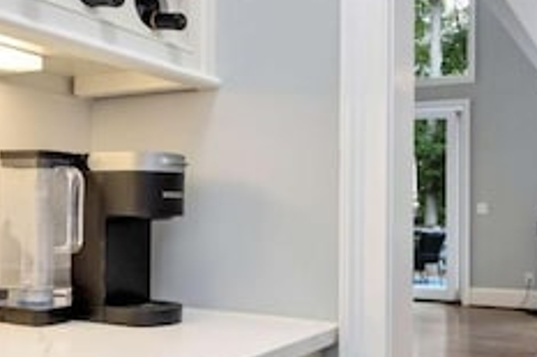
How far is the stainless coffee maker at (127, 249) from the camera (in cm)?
122.5
